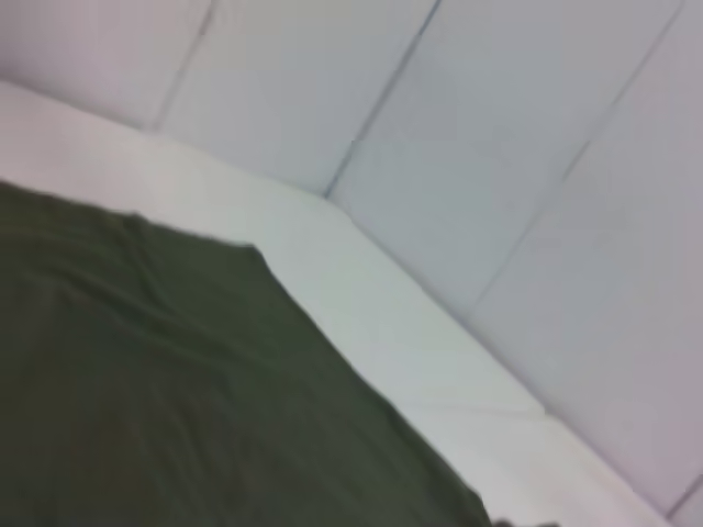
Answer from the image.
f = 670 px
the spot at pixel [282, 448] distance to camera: 48.1cm
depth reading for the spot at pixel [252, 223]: 88.8cm
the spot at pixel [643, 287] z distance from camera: 85.7cm
